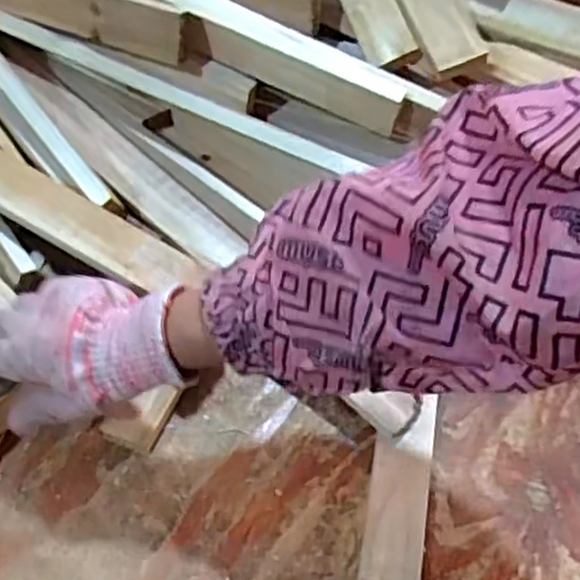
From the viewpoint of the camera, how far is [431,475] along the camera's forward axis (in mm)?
538

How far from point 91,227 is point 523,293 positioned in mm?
324

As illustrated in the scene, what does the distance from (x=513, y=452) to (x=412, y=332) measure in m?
0.26

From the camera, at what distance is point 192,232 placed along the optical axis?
573 millimetres

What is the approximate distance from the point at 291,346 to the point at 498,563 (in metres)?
0.25

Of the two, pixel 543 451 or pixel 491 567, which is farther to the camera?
pixel 543 451

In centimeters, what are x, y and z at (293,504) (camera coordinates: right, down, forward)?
(0.2, 15.7, 52.5)

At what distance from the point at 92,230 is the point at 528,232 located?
321mm

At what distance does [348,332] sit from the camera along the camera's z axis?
365mm

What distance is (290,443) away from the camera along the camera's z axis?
0.55m

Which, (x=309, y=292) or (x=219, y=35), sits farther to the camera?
(x=219, y=35)

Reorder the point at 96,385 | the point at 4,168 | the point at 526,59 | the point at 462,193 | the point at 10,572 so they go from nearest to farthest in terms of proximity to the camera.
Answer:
the point at 462,193, the point at 96,385, the point at 10,572, the point at 4,168, the point at 526,59

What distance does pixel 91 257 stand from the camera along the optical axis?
1.697 ft

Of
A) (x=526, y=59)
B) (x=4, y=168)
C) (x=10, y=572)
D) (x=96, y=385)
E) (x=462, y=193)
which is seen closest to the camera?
(x=462, y=193)

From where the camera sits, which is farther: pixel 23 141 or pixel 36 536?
pixel 23 141

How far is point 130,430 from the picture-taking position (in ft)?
1.69

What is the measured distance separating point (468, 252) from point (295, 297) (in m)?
0.09

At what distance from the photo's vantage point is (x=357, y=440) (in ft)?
1.82

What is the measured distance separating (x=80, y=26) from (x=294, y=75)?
0.18m

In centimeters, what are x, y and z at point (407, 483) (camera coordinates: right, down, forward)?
(8.3, 14.0, 52.8)

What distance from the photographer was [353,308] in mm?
359

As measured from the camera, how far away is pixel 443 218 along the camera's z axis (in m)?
0.33

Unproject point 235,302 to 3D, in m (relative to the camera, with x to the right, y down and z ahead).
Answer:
(-0.030, 0.007, 0.392)
